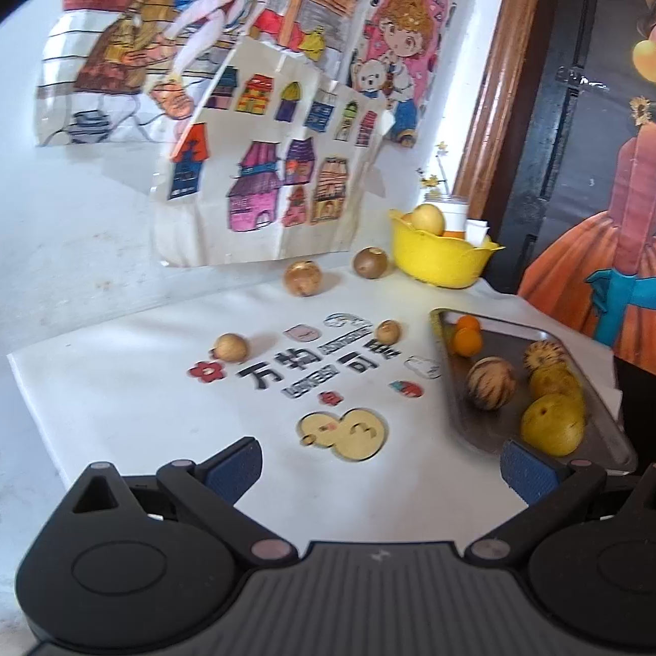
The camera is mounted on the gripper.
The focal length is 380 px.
The width across the brown round fruit at (370, 263) works out to 5.7 cm.
The distance from the camera to the brown round fruit at (370, 263) is 58.7 cm.
The straight-line distance between the brown round fruit at (370, 263) and the yellow bowl at (451, 263) is 13.6 cm.
Comparing the yellow bowl at (451, 263) and the metal tray at (605, 445), the smaller distance from the camera belongs to the metal tray.
